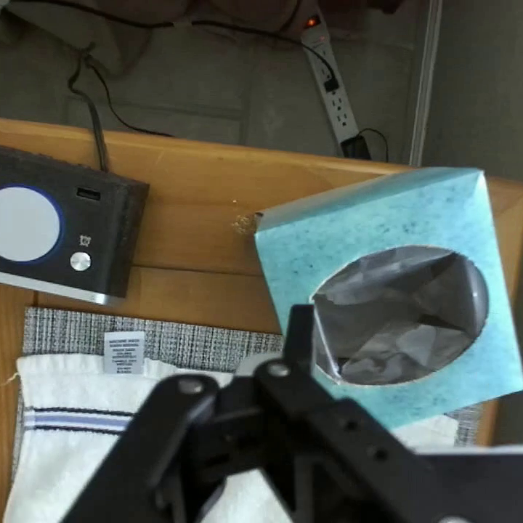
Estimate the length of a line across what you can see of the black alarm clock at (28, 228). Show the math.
True size ≈ 6.8 cm
Edge pixels: (16, 285), (44, 156)
Size in the image = √((44 − 16)² + (285 − 156)²) = 132 px
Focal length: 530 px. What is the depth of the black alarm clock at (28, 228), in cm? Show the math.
Depth = focal length × true size ÷ size in the image = 530 × 6.8 ÷ 132 = 27.3 cm
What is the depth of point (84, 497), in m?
0.08
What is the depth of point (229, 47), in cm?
94.5
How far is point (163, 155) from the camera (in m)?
0.34
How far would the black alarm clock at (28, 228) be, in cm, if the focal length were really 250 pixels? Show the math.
Depth = focal length × true size ÷ size in the image = 250 × 6.8 ÷ 132 = 12.9 cm
